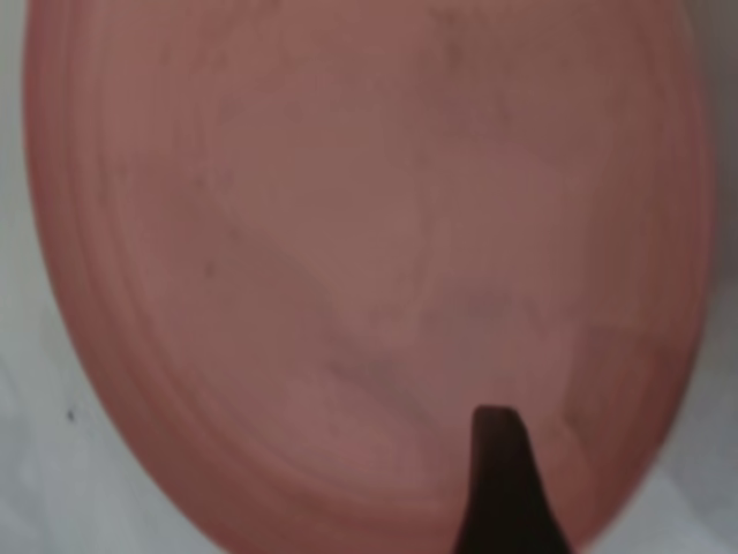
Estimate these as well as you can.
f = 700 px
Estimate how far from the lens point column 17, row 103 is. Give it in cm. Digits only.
26.2

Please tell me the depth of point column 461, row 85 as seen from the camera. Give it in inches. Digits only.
5.9

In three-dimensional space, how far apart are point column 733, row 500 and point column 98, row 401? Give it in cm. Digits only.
22.8

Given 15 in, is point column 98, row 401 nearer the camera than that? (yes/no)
Yes.

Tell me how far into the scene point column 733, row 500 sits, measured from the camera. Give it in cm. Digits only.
13.5

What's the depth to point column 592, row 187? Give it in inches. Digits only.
5.5

